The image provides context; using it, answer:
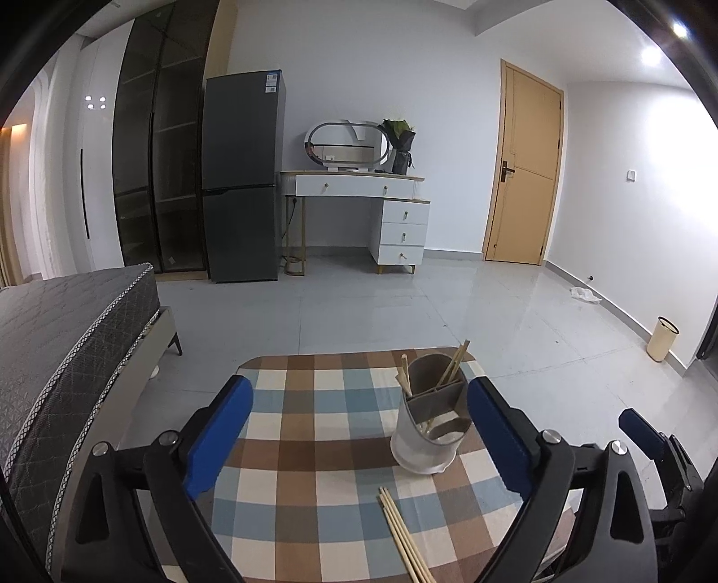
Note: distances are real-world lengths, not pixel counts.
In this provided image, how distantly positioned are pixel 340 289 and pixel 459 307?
764 millimetres

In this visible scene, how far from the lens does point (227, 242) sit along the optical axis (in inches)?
63.02

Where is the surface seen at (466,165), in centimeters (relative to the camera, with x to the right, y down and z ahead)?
(94.8, -123.2, 207.8)

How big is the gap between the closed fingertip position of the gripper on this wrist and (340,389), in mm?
450

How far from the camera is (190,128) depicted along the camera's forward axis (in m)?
1.243

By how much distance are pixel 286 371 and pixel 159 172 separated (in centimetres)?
173.2

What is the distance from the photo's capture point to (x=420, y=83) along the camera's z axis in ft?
5.476

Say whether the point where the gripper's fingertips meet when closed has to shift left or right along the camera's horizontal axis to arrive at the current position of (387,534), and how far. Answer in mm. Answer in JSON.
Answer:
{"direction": "right", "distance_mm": 41}

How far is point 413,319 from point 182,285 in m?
1.547

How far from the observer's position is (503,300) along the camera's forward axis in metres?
1.784

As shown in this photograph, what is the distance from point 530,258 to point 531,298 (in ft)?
3.547

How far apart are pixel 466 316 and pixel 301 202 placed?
1.465 metres

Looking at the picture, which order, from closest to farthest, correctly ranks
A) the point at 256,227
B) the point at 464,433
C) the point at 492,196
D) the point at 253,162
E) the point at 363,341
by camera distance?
the point at 464,433 < the point at 363,341 < the point at 253,162 < the point at 256,227 < the point at 492,196

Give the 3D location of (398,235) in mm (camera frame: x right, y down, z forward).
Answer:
(276, -484, 1845)

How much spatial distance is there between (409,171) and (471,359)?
1.874 m

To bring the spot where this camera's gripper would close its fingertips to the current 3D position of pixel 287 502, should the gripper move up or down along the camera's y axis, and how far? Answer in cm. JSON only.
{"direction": "down", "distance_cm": 25.9}

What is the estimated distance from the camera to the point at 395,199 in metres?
1.708

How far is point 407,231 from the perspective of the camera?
1839mm

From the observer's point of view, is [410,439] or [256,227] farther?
[256,227]

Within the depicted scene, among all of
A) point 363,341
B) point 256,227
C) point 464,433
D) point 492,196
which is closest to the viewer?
point 464,433

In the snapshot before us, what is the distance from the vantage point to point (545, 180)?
2.204 meters

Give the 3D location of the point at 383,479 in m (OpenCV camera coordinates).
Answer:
(0.041, 0.276, 0.379)

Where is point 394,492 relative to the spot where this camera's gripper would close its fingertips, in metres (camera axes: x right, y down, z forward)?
(0.056, 0.255, 0.226)

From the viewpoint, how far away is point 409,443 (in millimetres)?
358

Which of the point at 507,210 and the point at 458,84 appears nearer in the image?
the point at 458,84

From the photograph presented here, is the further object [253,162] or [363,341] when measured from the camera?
[253,162]

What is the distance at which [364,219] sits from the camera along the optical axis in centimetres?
222.6
